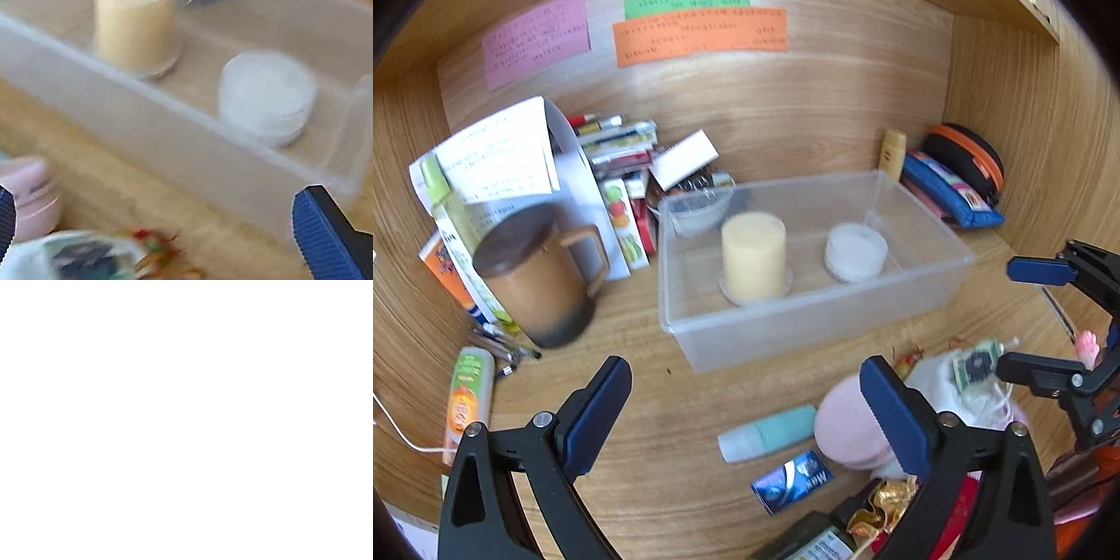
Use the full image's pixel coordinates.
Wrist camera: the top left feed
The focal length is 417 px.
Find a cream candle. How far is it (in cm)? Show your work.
Location: (135, 25)
Edge pixels: (94, 23), (177, 23)
Apparent span = 177 - 94 = 83 px
Actual span ≈ 5.7 cm
Depth = focal length * actual span / apparent span = 417 * 5.7 / 83 = 28.6 cm
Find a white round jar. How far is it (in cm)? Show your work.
Location: (267, 96)
Edge pixels: (222, 74), (310, 116)
Apparent span = sqrt((310 - 222)^2 + (116 - 74)^2) = 98 px
Actual span ≈ 6.3 cm
Depth = focal length * actual span / apparent span = 417 * 6.3 / 98 = 26.8 cm
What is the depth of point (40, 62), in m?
0.250
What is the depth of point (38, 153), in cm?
26.1
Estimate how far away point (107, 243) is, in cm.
15.9
